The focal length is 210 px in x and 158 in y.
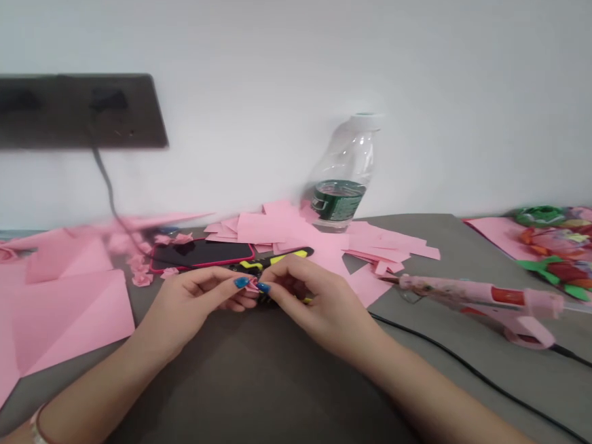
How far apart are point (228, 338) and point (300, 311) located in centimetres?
9.6

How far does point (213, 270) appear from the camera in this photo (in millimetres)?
199

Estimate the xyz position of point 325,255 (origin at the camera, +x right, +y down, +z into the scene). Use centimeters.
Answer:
(3.9, 6.6, 33.6)

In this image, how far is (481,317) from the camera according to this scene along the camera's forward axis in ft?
0.979

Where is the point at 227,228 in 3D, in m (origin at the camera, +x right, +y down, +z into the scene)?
(-0.112, 0.015, 0.338)

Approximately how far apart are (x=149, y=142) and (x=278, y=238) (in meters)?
0.242

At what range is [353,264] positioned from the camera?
0.332m

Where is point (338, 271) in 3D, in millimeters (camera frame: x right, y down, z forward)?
(54, 91, 319)

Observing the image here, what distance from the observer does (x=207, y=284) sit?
20.3 cm

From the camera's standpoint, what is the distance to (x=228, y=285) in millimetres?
184

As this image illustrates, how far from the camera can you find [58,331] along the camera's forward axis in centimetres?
15.2

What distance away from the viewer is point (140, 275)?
0.727ft

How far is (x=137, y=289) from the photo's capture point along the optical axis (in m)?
0.214

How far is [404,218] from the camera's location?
1.511 feet
